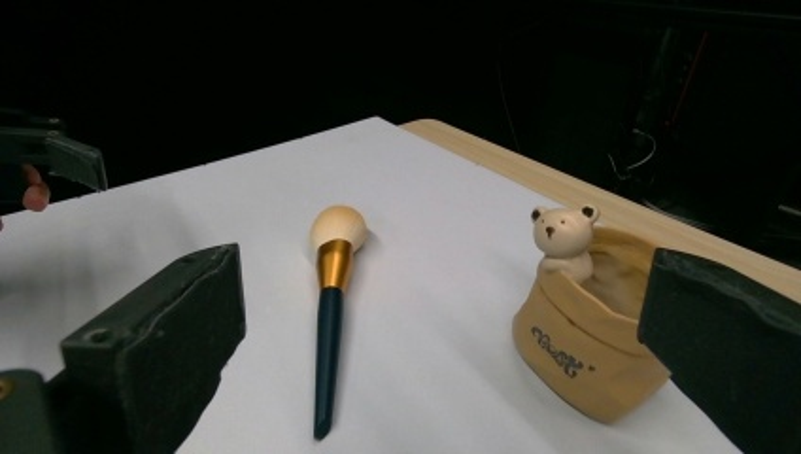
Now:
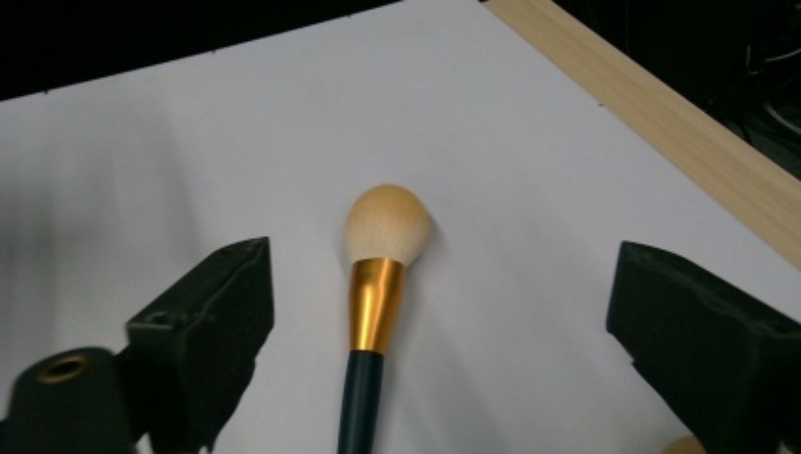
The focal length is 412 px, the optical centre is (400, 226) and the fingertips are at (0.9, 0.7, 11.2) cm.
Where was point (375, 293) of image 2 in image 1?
[334, 256]
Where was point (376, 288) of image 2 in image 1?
[335, 253]
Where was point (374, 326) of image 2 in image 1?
[336, 272]
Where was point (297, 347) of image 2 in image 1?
[281, 305]
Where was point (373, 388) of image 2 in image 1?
[337, 307]
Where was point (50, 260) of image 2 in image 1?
[90, 287]
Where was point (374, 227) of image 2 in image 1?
[330, 223]
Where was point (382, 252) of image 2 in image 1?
[336, 235]
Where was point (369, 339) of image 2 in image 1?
[333, 280]
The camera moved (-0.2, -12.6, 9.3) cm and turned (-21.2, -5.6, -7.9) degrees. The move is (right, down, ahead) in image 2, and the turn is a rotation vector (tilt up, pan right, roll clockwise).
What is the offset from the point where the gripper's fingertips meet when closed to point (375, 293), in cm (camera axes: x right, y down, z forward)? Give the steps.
Match in image 1: (334, 256)
Lens distortion: small
Corrected for the turn = (334, 256) rotated by (21.2, 5.6, 7.9) degrees = (380, 94)
Shift in y = 94 - 293 = -199 px
Pixels from centre = 94 - 226 = -132 px
Depth = (focal length · move down - pixels from centre · move ahead) / shift = (412 · (-12.6) - (-132) · 9.3) / (-199) = (-5191.2 - (-1227.6)) / (-199) = -3963.6 / (-199) = 19.9 cm
Right of the camera = (x - centre x) · depth / focal length = (375 - 400) · 19.9 / 412 = -1.2 cm
Down from the camera = (y - centre y) · depth / focal length = (293 - 226) · 19.9 / 412 = 3.2 cm
Offset = (right, down, depth) - fingertips = (-1.2, 3.2, 19.9) - (0.9, 0.7, 11.2) = (-2.1, 2.5, 8.7) cm
If I closed now, would that point be between the fingertips? no
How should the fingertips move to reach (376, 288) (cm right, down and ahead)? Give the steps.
Match in image 1: (335, 253)
Lens distortion: small
Corrected for the turn = (335, 253) rotated by (21.2, 5.6, 7.9) degrees = (382, 90)
Shift in y = 90 - 288 = -198 px
Pixels from centre = 90 - 226 = -136 px
Depth = (focal length · move down - pixels from centre · move ahead) / shift = (412 · (-12.6) - (-136) · 9.3) / (-198) = (-5191.2 - (-1264.8)) / (-198) = -3926.4 / (-198) = 19.8 cm
Right of the camera = (x - centre x) · depth / focal length = (376 - 400) · 19.8 / 412 = -1.2 cm
Down from the camera = (y - centre y) · depth / focal length = (288 - 226) · 19.8 / 412 = 3.0 cm
Offset = (right, down, depth) - fingertips = (-1.2, 3.0, 19.8) - (0.9, 0.7, 11.2) = (-2.1, 2.3, 8.6) cm
If I closed now, would that point be between the fingertips? no
